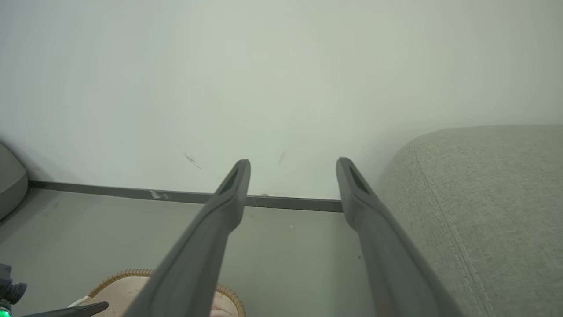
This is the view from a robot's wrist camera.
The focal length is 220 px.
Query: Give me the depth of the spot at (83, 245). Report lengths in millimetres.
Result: 592 millimetres
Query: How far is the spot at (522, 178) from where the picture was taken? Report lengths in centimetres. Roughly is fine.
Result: 17 centimetres
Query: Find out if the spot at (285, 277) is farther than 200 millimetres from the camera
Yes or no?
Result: yes
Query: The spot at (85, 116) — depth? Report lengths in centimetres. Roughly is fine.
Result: 55 centimetres
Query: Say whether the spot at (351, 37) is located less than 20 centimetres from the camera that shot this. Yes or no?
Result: no
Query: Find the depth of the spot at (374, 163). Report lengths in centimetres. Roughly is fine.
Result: 46 centimetres
